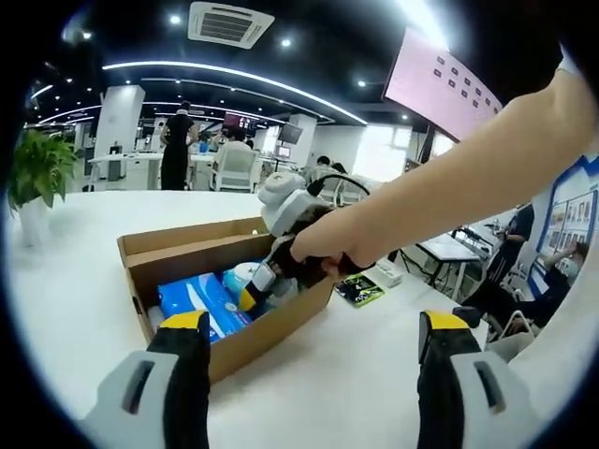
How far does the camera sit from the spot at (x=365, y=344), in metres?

It's 0.271m away.

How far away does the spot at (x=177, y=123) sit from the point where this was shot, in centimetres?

Roughly 182.7cm.

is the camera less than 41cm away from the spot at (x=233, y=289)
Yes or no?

Yes.

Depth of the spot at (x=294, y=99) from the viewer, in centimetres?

Maybe 457.3cm.

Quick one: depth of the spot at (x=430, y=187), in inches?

That's 5.5in.

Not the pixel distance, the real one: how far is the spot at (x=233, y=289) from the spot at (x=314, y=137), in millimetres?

6787mm or so.

